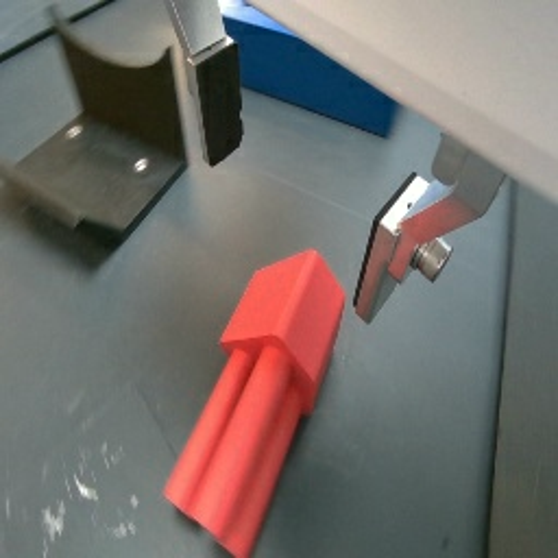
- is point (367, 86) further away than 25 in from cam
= no
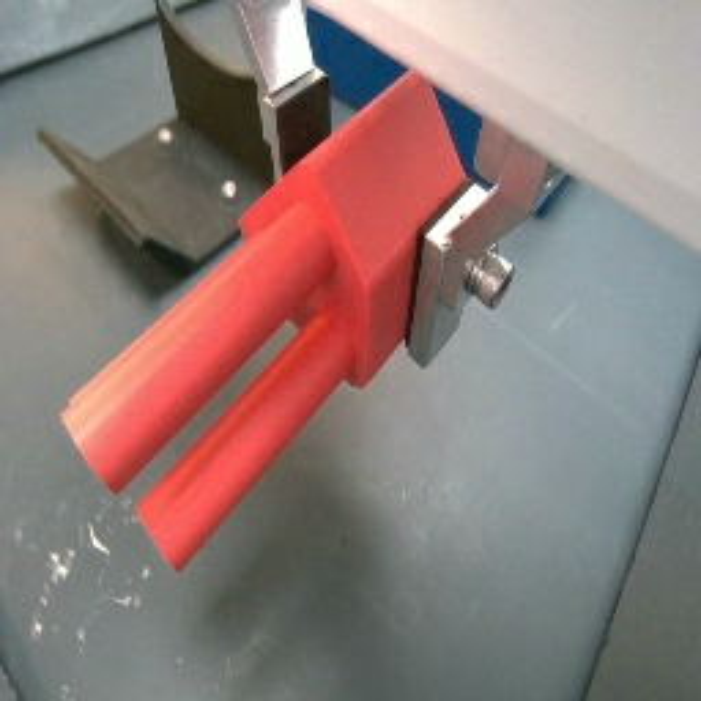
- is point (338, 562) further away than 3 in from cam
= yes
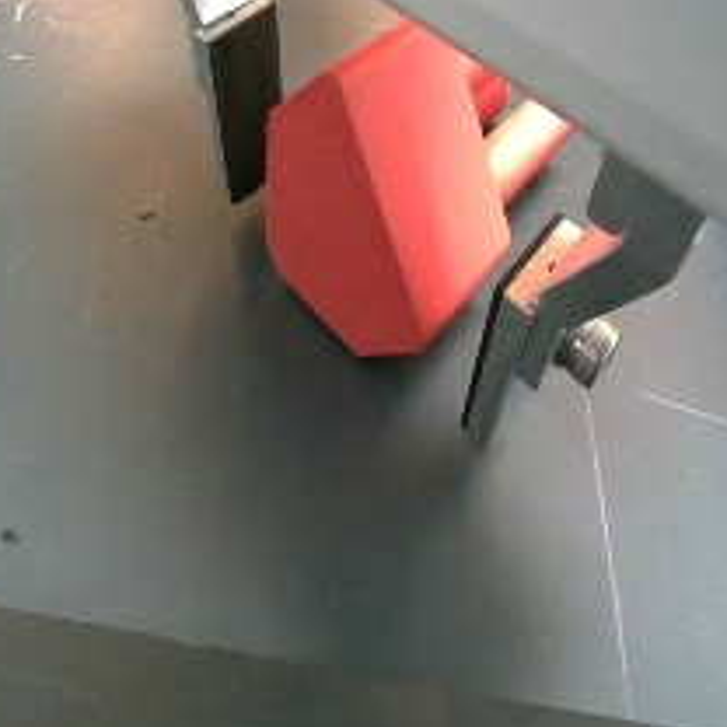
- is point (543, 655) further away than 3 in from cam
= yes
